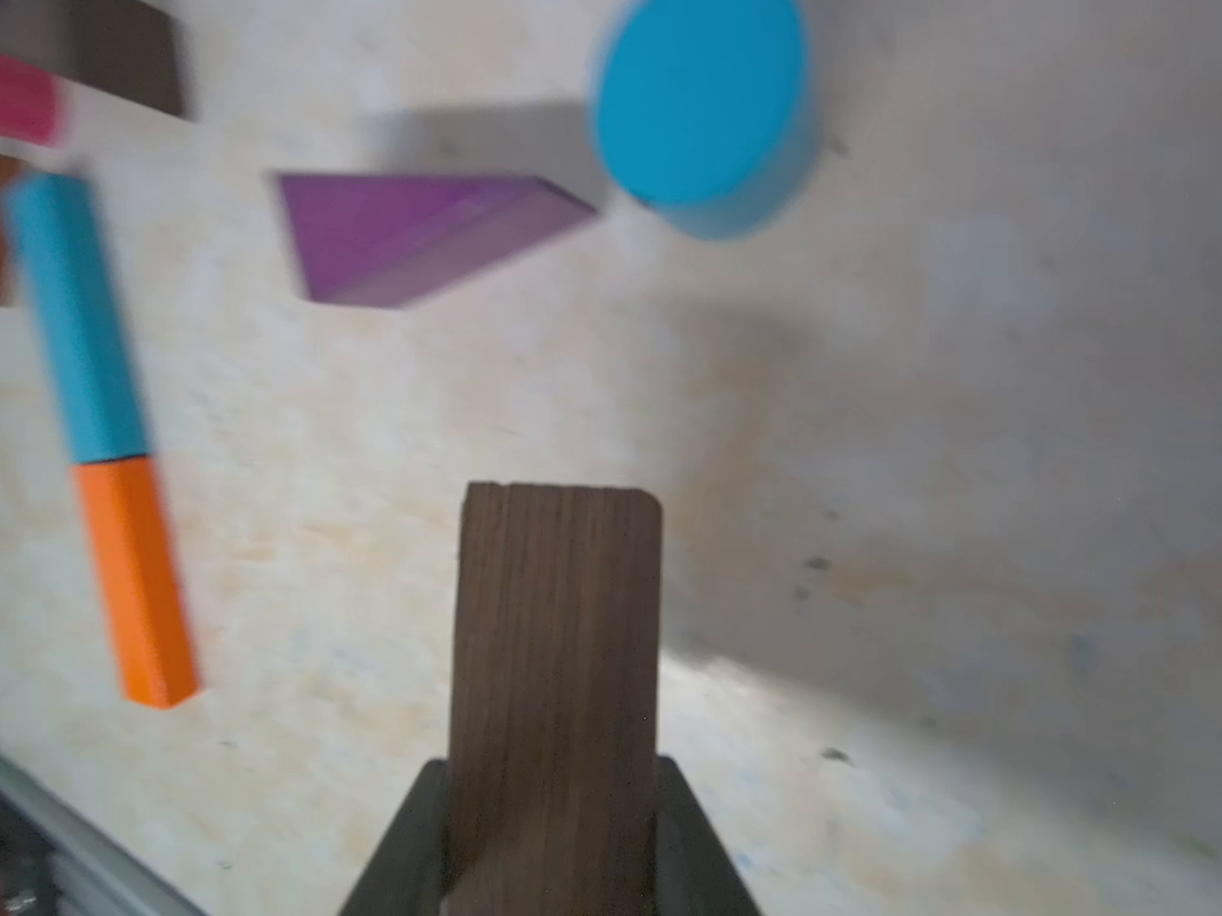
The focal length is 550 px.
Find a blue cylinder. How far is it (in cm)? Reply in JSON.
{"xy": [707, 118], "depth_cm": 7.1}
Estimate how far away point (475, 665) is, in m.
0.071
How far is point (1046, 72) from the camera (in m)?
0.077
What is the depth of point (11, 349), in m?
0.237
